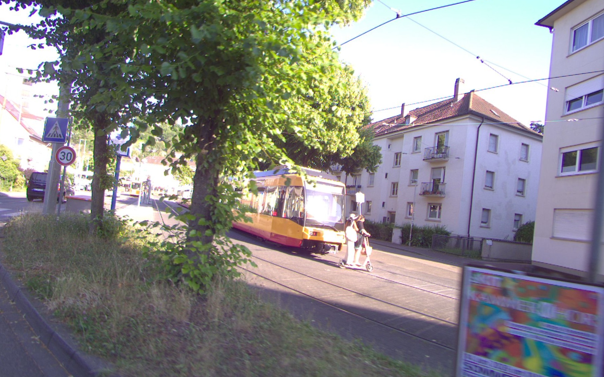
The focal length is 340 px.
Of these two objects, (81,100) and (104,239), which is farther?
(104,239)

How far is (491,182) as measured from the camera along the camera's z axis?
2686 cm

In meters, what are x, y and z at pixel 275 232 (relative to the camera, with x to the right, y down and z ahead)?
(-1.07, 1.75, 13.72)

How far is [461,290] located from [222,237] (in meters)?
7.75

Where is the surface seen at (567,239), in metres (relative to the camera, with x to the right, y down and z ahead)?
(12.70, 2.35, 15.85)

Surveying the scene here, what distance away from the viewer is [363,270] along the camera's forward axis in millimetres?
10994

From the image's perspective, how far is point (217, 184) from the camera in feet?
16.0

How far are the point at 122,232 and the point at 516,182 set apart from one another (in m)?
29.8

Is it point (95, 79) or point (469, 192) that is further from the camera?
point (469, 192)

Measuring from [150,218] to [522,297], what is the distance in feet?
62.2

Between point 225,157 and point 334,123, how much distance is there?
1.80m

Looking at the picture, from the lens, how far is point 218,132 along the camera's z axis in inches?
187

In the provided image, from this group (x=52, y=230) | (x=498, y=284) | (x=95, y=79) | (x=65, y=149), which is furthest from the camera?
(x=498, y=284)

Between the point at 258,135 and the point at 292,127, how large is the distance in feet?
3.44

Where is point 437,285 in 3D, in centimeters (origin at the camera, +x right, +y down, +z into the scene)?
(406, 280, 995)

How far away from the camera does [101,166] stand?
8113 millimetres

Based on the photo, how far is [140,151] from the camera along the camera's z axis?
409 cm

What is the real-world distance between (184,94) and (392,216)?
31.4 m

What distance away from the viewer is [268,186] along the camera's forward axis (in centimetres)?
1490

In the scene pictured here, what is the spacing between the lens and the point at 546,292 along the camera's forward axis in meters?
11.4

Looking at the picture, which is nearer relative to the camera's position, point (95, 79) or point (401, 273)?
point (95, 79)

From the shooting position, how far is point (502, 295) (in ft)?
30.9

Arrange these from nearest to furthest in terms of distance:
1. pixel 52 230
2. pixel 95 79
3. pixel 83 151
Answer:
pixel 95 79 < pixel 52 230 < pixel 83 151
